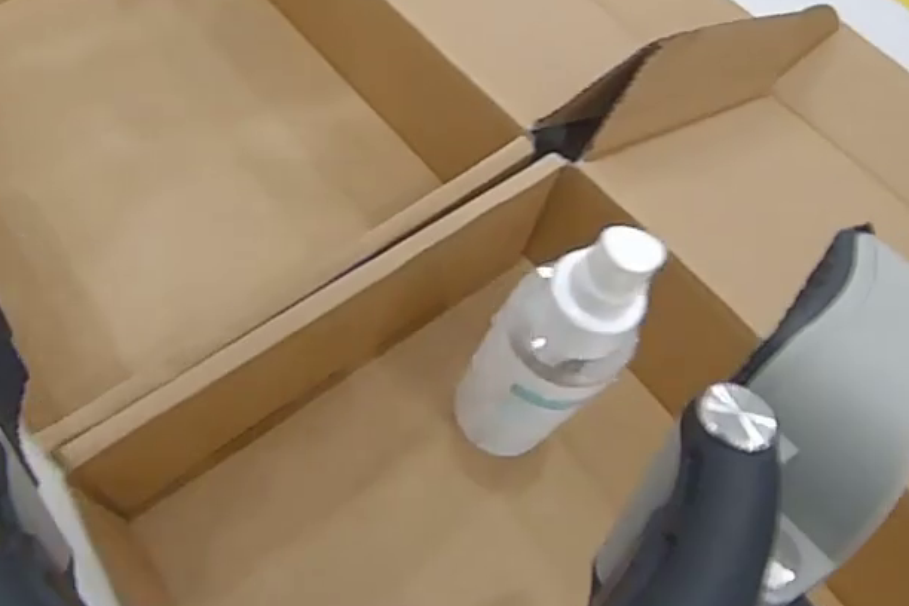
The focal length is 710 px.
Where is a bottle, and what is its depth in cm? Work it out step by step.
Pixel: (560, 336)
Opposite edges: (514, 289), (608, 384)
Apparent size = sqrt((608 - 514)^2 + (384 - 289)^2) = 134 px
True size: about 4.0 cm
Depth = focal length * true size / apparent size = 710 * 4.0 / 134 = 21.2 cm
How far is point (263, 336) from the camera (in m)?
0.237
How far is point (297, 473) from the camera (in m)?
0.276
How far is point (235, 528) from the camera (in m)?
0.263
